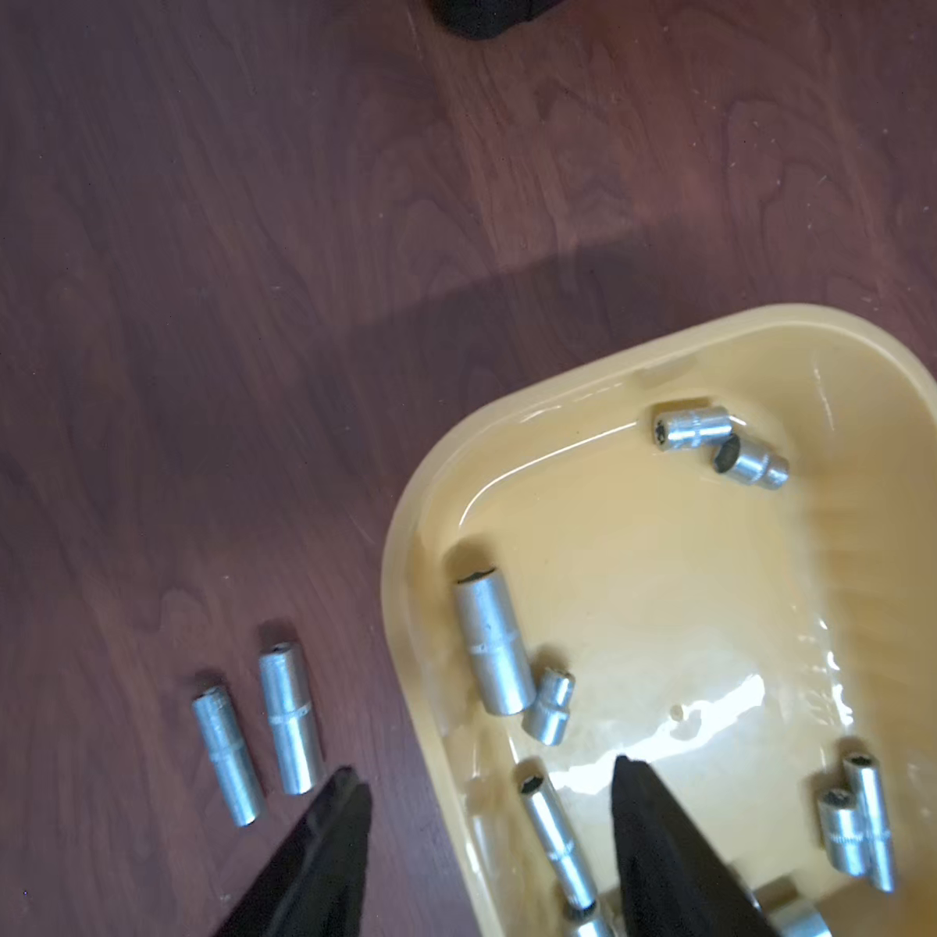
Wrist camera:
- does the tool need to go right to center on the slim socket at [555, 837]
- Yep.
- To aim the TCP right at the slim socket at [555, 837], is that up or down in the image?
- Down.
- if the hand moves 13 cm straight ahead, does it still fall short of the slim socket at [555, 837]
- Nope.
